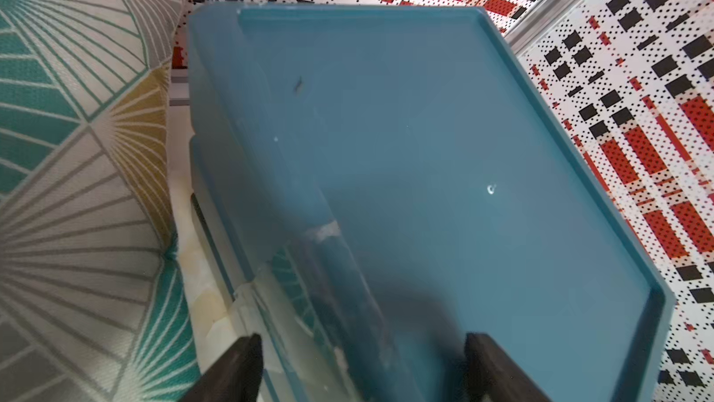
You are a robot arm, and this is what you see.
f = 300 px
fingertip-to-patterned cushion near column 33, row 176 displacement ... left by 14.0 cm / up by 3.3 cm / forward by 5.2 cm
